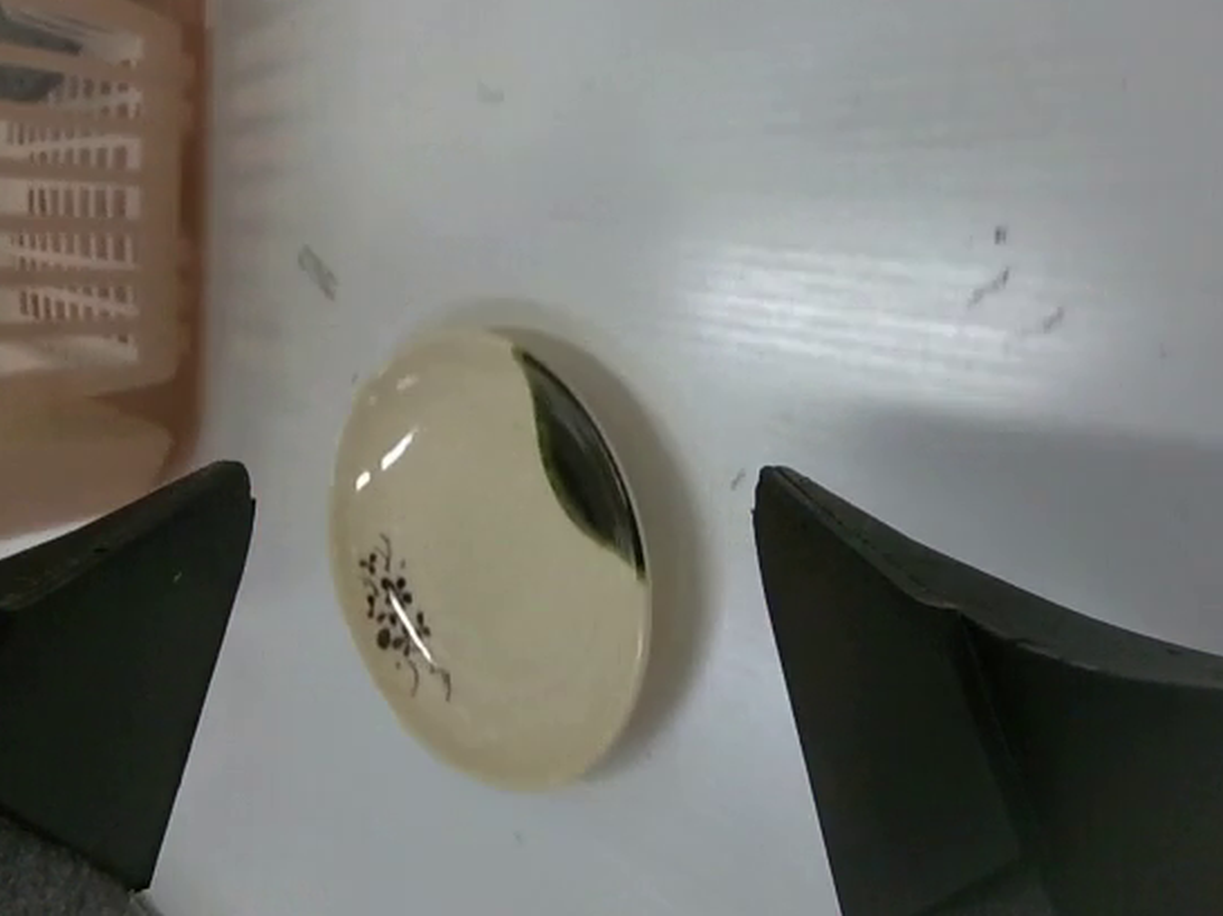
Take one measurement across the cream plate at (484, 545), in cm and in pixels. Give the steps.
Physical size ≈ 15.0 cm
Opposite edges: (405, 352), (575, 776)
Size in pixels = sqrt((575 - 405)^2 + (776 - 352)^2) = 457 px
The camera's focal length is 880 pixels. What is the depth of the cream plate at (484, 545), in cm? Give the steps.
Depth = focal length * physical size / size in pixels = 880 * 15.0 / 457 = 28.9 cm
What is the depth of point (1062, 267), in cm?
18.3
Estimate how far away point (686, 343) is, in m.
0.246
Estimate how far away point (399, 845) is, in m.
0.349
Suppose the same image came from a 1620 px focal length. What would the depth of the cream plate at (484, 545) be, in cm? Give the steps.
Depth = focal length * physical size / size in pixels = 1620 * 15.0 / 457 = 53.2 cm
